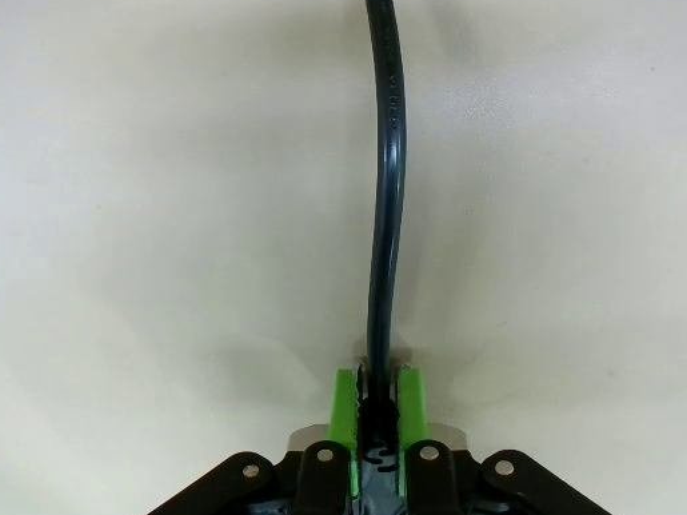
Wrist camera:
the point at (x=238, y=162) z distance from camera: 14 cm
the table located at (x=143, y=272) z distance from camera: 15 cm
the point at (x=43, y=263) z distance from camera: 16 cm
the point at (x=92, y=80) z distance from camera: 13 cm
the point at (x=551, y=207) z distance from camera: 13 cm
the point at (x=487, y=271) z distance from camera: 14 cm
